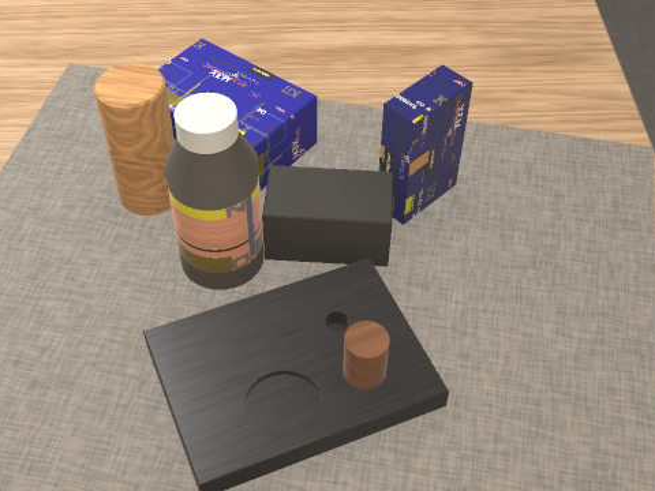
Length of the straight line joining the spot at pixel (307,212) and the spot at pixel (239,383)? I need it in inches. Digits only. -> 4
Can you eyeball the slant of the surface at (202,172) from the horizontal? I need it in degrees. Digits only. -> 64
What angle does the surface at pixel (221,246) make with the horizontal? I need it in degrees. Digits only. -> 90
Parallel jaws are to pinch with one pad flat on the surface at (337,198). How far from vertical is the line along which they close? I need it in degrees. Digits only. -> 0
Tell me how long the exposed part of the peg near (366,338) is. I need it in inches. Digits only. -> 1
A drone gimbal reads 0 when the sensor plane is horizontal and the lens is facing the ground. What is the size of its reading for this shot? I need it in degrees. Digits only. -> 41
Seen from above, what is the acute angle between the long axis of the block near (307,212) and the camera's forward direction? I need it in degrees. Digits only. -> 87
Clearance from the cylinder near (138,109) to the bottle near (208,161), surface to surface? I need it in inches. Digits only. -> 1
